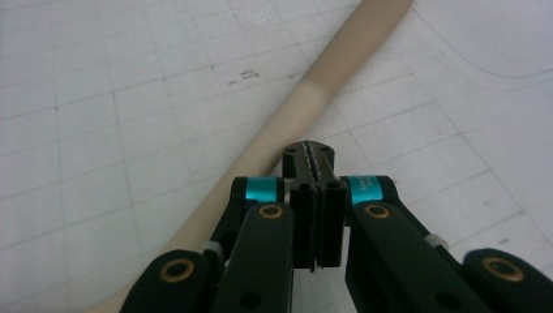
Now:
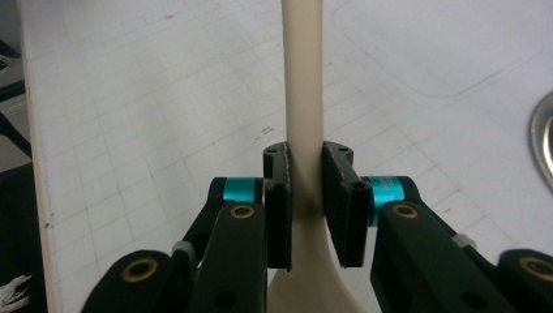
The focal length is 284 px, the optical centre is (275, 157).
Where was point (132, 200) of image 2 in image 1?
[15, 137]
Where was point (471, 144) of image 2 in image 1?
[544, 147]
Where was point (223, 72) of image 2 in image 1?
out of view
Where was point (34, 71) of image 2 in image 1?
out of view
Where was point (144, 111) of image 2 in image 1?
[75, 16]
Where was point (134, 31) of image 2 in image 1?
out of view
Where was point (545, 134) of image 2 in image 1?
out of view
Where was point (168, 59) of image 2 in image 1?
out of view
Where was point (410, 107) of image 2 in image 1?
[459, 81]
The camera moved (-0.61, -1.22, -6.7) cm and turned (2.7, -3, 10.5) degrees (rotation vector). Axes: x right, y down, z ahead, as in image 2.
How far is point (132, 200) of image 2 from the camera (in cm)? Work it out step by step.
In image 1: (15, 137)
Lens distortion: small
Corrected for the turn = (15, 137) rotated by (-2.7, 3, -10.5) degrees = (43, 195)
Shift in x = 43 - 132 = -89 px
Pixels from centre = 43 - 275 = -232 px
Depth = (focal length · move right - pixels from centre · move ahead) / shift = (284 · (-0.61) - (-232) · (-6.7)) / (-89) = (-173.24 - 1554.4) / (-89) = -1727.64 / (-89) = 19.4 cm
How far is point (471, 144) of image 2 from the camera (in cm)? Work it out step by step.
In image 1: (544, 147)
Lens distortion: small
Corrected for the turn = (544, 147) rotated by (-2.7, 3, -10.5) degrees = (567, 108)
Shift in x = 567 - 471 = 96 px
Pixels from centre = 567 - 275 = 292 px
Depth = (focal length · move right - pixels from centre · move ahead) / shift = (284 · (-0.61) - 292 · (-6.7)) / 96 = (-173.24 - (-1956.4)) / 96 = 1783.16 / 96 = 18.6 cm
